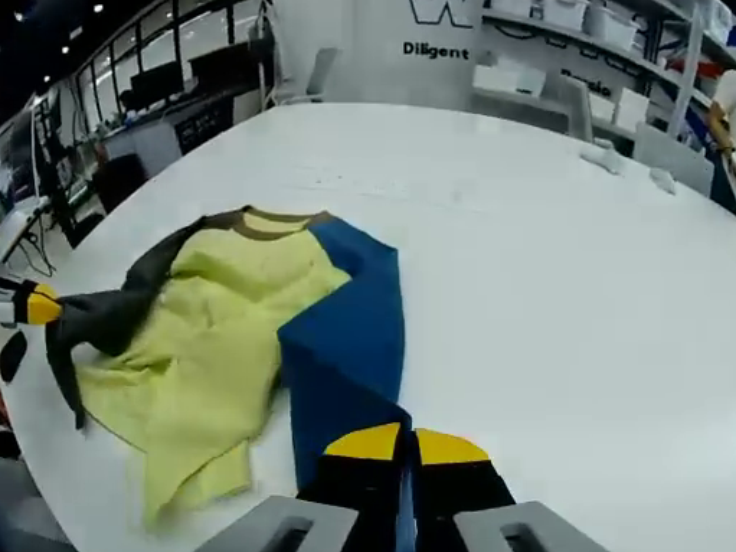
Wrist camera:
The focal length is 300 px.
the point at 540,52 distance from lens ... 1.597 meters
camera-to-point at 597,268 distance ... 0.298 meters
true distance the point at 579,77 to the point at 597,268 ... 2.472 meters
